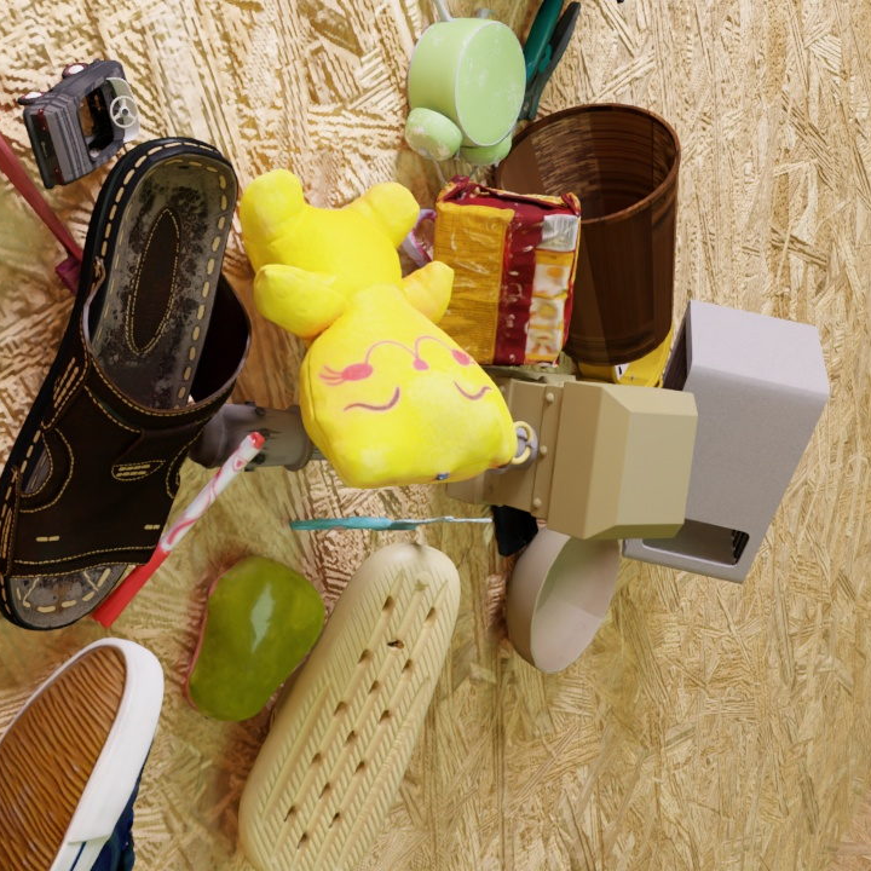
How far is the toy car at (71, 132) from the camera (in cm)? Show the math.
Opposite edges: (30, 145), (136, 104)
True size parallel to the image plane ≈ 5.3 cm
Size in the image = √((136 − 30)² + (145 − 104)²) = 114 px
Focal length ≈ 1110 px
Depth = focal length × true size ÷ size in the image = 1110 × 5.3 ÷ 114 = 51.6 cm
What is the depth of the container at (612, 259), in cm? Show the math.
Opposite edges: (588, 104), (588, 364)
True size parallel to the image plane ≈ 20.0 cm
Size in the image = 364 − 104 = 260 px
Depth = focal length × true size ÷ size in the image = 1110 × 20.0 ÷ 260 = 85.4 cm
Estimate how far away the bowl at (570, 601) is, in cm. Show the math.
Opposite edges: (548, 528), (548, 673)
True size parallel to the image plane ≈ 13.3 cm
Size in the image = 673 − 528 = 145 px
Depth = focal length × true size ÷ size in the image = 1110 × 13.3 ÷ 145 = 101.8 cm
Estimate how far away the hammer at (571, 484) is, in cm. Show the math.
Opposite edges: (202, 429), (690, 490)
True size parallel to the image plane ≈ 32.4 cm
Size in the image = √((690 − 202)² + (490 − 429)²) = 492 px
Depth = focal length × true size ÷ size in the image = 1110 × 32.4 ÷ 492 = 73.1 cm
